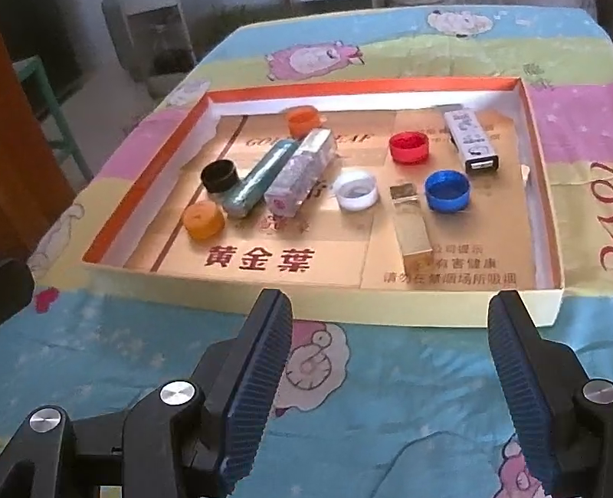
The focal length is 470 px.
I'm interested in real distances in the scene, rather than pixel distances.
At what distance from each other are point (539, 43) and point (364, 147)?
0.927ft

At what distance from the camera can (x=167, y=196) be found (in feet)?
1.271

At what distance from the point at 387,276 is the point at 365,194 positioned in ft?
0.228

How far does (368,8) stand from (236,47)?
4.157 feet

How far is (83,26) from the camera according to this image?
2.520 metres

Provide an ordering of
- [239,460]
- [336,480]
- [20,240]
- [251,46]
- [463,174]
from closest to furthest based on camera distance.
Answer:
[239,460] < [336,480] < [463,174] < [20,240] < [251,46]

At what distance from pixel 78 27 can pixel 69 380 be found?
299.8cm

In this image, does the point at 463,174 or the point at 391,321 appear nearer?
the point at 391,321

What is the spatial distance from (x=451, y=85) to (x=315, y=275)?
20.9 centimetres

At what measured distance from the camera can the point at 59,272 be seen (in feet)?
1.142

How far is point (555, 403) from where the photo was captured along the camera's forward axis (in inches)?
2.88

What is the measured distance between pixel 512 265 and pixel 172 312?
0.213 meters

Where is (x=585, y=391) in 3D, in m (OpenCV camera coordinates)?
(0.048, 0.028, 0.072)

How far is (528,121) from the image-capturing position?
0.319 m

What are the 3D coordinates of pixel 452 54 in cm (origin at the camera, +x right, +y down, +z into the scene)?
(15.9, -21.6, 47.5)

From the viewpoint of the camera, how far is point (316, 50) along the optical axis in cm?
54.8

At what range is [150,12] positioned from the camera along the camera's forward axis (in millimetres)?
1883

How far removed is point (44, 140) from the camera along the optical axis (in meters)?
0.389

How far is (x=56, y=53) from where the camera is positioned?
7.981 feet

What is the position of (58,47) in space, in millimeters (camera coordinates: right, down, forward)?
(-1586, -1140, 2435)

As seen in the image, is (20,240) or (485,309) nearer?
(485,309)

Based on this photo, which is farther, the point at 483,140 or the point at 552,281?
the point at 483,140

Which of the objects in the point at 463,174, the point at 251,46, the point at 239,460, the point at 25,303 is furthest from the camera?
the point at 251,46
